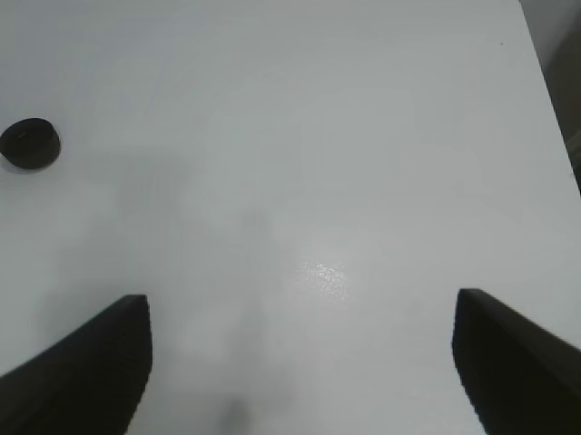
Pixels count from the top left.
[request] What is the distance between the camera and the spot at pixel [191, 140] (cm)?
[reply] 43.0 cm.
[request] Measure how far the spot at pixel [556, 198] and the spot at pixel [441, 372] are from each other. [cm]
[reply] 20.0 cm.
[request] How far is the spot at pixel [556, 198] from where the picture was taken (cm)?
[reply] 41.6 cm.
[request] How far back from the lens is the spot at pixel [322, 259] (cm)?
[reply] 37.7 cm.
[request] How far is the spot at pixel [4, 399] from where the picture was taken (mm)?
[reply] 72 mm.
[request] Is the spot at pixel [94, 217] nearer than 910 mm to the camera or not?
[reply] Yep.
